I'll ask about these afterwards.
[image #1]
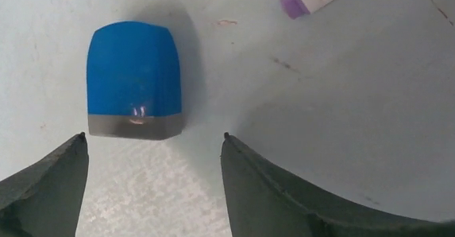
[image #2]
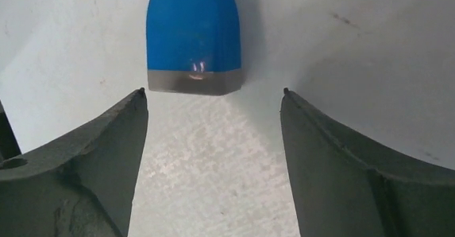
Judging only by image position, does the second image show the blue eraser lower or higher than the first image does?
higher
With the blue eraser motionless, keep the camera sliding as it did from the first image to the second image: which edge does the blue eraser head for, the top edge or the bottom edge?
the top edge
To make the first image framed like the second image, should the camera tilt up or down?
down
